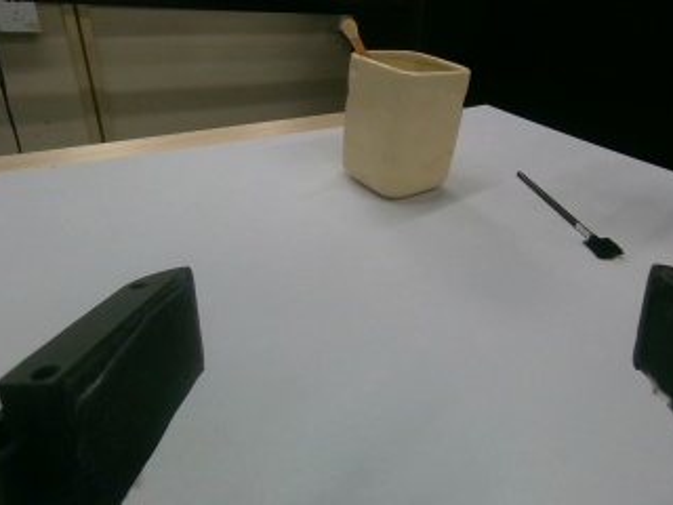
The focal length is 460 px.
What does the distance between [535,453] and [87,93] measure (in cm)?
150.2

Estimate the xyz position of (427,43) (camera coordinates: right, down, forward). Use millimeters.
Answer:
(285, -650, 1389)

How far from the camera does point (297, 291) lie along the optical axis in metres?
0.288

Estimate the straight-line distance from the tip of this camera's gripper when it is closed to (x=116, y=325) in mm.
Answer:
67

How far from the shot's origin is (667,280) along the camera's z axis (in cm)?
6.9

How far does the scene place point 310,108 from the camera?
1825 millimetres

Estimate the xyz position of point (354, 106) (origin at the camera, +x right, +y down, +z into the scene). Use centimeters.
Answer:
(1.6, -12.4, 38.5)

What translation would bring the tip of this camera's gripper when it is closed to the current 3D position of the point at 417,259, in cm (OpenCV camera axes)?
(4.0, -0.1, 21.7)

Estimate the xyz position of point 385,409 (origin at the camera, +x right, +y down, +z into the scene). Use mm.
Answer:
(24, 75, 217)

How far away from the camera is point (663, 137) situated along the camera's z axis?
34.24 inches

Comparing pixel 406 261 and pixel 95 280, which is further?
pixel 406 261

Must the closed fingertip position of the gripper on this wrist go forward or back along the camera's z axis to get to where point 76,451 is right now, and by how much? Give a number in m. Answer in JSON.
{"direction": "back", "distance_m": 0.052}

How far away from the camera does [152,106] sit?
1.477 metres

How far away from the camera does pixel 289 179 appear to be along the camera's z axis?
41.9 cm

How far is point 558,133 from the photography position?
24.43 inches

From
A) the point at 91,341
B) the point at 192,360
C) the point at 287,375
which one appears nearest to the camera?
the point at 91,341

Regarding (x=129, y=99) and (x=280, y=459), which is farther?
(x=129, y=99)

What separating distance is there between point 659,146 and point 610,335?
824mm

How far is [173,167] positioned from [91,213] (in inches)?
3.73

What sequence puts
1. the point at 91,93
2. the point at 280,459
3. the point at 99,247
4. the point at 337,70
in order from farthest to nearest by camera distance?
the point at 337,70 > the point at 91,93 > the point at 99,247 > the point at 280,459

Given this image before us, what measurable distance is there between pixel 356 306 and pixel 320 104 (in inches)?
66.30

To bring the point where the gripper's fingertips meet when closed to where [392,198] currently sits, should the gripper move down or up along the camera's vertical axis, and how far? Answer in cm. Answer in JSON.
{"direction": "up", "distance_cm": 5.4}

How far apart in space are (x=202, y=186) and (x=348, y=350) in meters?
0.220

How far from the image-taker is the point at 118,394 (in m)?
0.067

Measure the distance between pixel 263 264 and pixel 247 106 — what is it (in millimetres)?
1480

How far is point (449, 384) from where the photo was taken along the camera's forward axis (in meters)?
0.232

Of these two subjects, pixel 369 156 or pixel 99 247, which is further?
pixel 369 156
